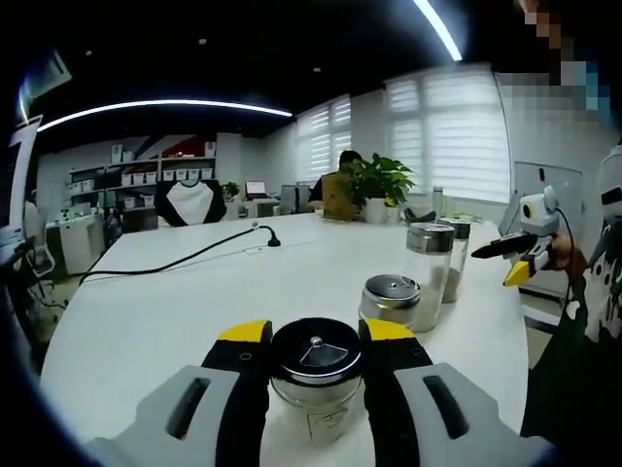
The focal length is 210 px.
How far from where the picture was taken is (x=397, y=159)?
245.9 centimetres

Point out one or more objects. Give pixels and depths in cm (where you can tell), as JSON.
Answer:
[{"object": "short seasoning bottle", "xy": [315, 375], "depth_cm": 6.4}, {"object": "low metal-lidded jar", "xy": [391, 298], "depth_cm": 12.3}, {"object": "black cable", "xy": [176, 261]}]

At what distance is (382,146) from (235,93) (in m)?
2.855

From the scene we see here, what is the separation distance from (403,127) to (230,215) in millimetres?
2605

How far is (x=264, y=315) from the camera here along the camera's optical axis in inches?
9.42

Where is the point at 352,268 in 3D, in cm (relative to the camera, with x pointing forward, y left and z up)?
(40.8, -7.0, -7.5)

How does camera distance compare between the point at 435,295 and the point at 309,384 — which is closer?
the point at 309,384

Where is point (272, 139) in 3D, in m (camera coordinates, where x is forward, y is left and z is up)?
(4.856, 1.180, 2.374)

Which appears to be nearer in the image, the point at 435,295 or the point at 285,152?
the point at 435,295

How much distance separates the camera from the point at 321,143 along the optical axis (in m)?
3.597

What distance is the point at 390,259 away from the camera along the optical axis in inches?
18.26

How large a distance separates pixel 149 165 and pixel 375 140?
470.7 cm

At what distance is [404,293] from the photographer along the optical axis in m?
0.127

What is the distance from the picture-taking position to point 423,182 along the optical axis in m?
2.246

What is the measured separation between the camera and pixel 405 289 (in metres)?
0.131

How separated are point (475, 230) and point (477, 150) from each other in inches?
58.46

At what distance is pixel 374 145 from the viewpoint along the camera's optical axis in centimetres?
269.3
